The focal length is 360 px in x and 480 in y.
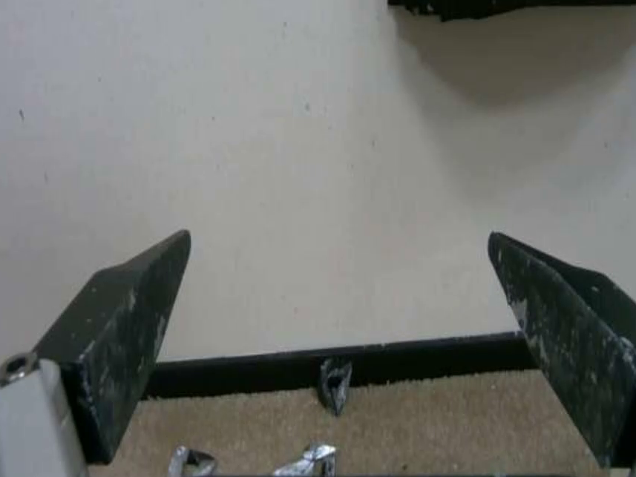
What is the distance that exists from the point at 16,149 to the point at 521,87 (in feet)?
1.925

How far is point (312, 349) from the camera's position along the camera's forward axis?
1.817 ft

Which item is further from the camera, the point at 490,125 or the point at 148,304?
the point at 490,125

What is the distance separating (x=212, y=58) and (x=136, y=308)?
0.342 metres

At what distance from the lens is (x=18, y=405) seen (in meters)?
0.066

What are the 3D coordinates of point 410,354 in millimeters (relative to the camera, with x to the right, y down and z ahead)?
(142, 134, 556)

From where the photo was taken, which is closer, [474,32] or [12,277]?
[474,32]

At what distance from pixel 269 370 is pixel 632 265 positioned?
0.526 m

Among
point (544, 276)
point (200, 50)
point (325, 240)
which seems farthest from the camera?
point (325, 240)

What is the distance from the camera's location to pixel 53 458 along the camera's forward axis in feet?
0.202

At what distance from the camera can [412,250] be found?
0.491 m

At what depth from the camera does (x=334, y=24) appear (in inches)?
14.98

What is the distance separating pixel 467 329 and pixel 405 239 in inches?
6.38

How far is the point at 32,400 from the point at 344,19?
376mm

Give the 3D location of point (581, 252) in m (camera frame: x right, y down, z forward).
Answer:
(0.358, 0.015, 0.497)

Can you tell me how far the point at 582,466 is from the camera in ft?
1.489

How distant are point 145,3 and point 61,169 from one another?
0.189 meters

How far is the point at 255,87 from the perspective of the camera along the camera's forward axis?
0.402m

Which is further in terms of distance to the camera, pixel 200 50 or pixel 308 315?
pixel 308 315

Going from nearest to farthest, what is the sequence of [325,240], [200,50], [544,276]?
[544,276], [200,50], [325,240]

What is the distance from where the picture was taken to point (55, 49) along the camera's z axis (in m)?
0.377

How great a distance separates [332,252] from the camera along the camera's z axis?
0.487 m

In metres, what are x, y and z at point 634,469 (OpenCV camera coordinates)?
(0.067, 0.037, 0.078)
